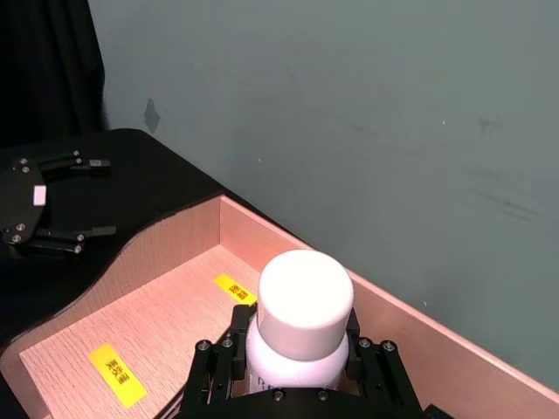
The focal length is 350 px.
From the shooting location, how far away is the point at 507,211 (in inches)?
11.68

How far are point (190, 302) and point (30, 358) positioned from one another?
0.107 m

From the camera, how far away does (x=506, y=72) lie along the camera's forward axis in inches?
10.48

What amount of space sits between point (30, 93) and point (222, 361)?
0.961 meters

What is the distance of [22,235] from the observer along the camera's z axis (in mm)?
261

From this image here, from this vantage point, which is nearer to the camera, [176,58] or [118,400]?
[118,400]

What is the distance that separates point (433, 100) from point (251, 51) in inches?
10.09

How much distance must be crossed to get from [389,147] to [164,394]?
29.8cm

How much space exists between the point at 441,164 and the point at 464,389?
198 millimetres

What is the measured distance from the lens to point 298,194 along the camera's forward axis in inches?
18.95

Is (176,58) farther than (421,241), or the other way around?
(176,58)

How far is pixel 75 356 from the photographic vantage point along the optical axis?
0.737 feet

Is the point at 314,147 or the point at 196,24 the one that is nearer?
the point at 314,147

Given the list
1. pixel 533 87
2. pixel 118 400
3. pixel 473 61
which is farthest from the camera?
pixel 473 61

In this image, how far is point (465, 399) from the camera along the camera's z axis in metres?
0.207

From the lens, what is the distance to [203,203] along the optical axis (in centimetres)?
29.4

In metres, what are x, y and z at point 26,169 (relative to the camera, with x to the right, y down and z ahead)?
(-0.216, -0.035, 0.294)

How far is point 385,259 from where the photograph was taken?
1.338 feet

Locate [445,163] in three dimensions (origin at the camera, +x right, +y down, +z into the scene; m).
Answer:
(0.158, -0.043, 0.322)

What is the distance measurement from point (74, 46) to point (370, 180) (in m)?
0.768

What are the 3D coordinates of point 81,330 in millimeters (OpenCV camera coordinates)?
(-138, 85, 241)

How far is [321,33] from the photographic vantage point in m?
0.373

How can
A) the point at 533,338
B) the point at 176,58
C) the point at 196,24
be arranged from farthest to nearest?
the point at 176,58 > the point at 196,24 > the point at 533,338
